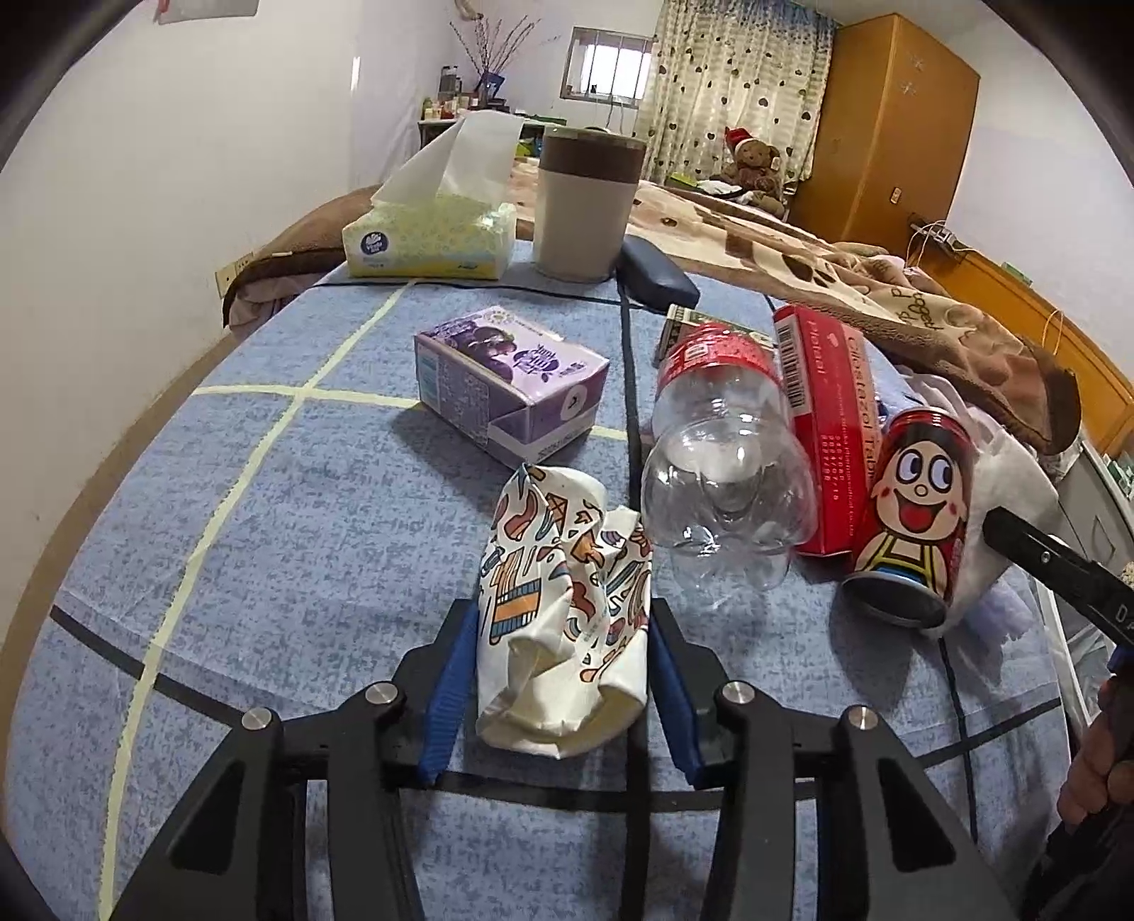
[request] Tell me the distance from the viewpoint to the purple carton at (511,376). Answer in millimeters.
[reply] roughly 158 mm
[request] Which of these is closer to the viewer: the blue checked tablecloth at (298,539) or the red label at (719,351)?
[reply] the blue checked tablecloth
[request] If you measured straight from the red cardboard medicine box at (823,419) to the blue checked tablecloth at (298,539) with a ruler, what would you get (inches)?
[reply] roughly 8.4 in
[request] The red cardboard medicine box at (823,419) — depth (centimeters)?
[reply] roughly 16.0 cm
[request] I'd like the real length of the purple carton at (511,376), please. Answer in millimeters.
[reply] roughly 86 mm
